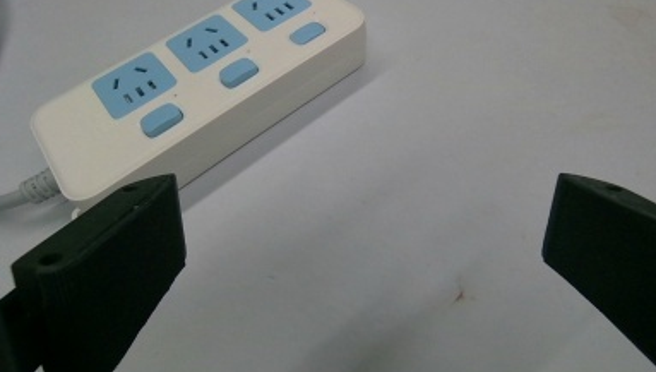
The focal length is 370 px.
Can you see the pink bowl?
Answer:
no
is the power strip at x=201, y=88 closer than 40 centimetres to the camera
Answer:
yes
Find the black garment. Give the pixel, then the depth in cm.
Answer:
There isn't a black garment in this view.
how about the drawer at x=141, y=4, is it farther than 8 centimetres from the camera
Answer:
I can't tell, because I don't see any drawer.
